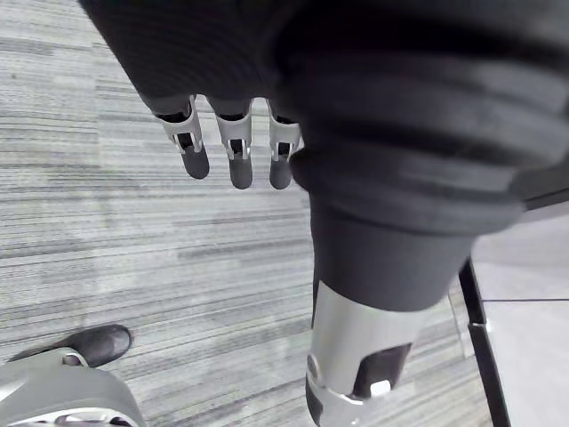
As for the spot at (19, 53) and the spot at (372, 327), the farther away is the spot at (19, 53).
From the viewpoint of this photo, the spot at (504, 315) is 876 mm away.
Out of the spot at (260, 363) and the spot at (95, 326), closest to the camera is the spot at (95, 326).
